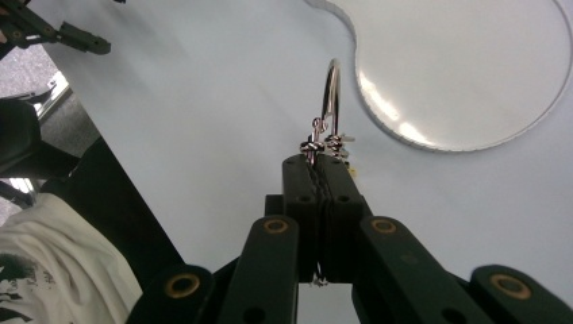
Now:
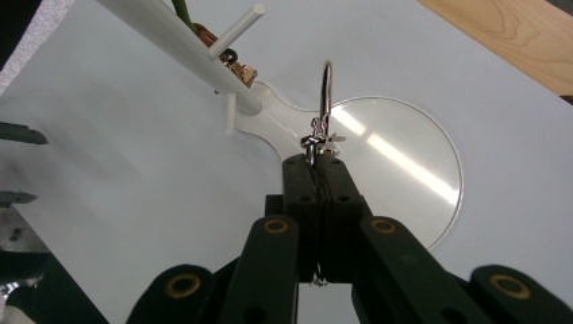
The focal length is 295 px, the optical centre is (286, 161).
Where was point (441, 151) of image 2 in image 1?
[549, 26]
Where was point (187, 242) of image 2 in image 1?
[237, 118]
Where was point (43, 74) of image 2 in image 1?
out of view
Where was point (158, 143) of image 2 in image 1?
[220, 16]
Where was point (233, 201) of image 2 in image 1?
[293, 77]
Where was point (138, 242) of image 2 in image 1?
[185, 116]
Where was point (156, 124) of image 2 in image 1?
out of view
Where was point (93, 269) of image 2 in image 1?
[136, 142]
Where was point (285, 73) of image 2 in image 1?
out of view
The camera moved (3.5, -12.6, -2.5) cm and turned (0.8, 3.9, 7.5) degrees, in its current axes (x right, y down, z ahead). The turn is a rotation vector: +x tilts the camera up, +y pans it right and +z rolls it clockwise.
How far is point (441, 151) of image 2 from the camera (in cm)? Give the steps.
In image 1: (549, 26)
Lens distortion: small
With the camera's turn undone = (549, 26) rotated by (-0.8, -3.9, -7.5) degrees = (495, 8)
Shift in y = 8 − 151 = -143 px
Pixels from centre = 8 − 161 = -153 px
Depth = (focal length × move down − pixels from centre × move ahead) / shift = (295 × (-12.6) − (-153) × (-2.5)) / (-143) = (-3717 − 382.5) / (-143) = -4099.5 / (-143) = 28.7 cm
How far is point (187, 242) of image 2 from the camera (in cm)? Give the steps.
In image 1: (237, 118)
Lens distortion: small
With the camera's turn undone = (237, 118) rotated by (-0.8, -3.9, -7.5) degrees = (211, 130)
Shift in y = 130 − 242 = -112 px
Pixels from centre = 130 − 161 = -31 px
Depth = (focal length × move down − pixels from centre × move ahead) / shift = (295 × (-12.6) − (-31) × (-2.5)) / (-112) = (-3717 − 77.5) / (-112) = -3794.5 / (-112) = 33.9 cm
